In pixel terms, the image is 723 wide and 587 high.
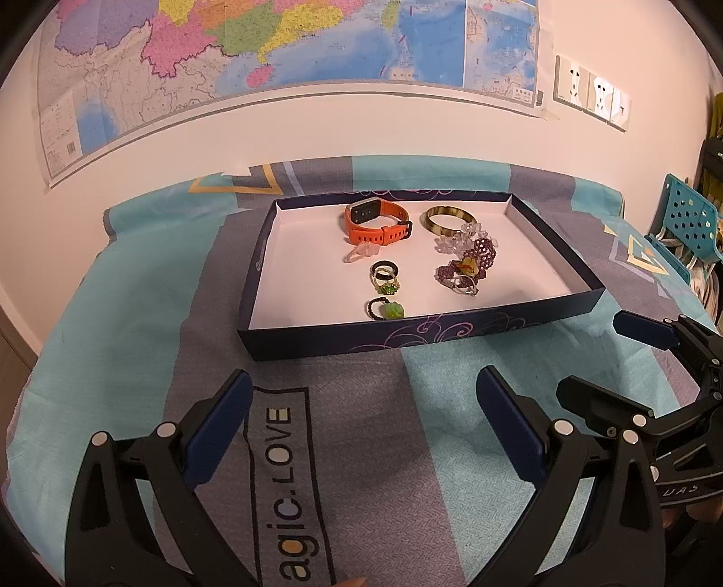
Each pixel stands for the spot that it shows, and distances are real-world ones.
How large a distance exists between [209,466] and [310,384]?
0.327 ft

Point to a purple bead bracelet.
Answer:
(470, 263)

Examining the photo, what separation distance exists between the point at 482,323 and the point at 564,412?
0.291 feet

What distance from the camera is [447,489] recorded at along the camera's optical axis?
0.373 ft

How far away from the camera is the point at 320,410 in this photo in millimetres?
150

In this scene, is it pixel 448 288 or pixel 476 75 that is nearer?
pixel 448 288

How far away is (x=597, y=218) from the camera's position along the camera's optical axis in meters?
0.352

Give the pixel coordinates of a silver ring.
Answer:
[462,284]

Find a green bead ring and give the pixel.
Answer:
(386, 311)

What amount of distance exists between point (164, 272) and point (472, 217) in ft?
1.147

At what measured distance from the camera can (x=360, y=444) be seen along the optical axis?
13.5 cm

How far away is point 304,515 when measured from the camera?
104mm

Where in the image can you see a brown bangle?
[445, 220]

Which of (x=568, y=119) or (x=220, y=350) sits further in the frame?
(x=568, y=119)

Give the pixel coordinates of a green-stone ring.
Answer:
(387, 287)

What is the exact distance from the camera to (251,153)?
331 mm

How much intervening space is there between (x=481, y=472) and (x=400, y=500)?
1.84 inches

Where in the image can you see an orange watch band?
[374, 221]

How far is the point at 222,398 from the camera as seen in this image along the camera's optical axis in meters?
0.082

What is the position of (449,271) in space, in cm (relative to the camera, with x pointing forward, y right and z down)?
(23.6, 7.5, -1.8)

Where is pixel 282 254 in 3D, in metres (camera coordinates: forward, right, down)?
(0.255, -0.077, -0.036)

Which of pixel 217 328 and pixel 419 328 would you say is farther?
pixel 217 328

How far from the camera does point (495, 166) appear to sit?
37.0 centimetres
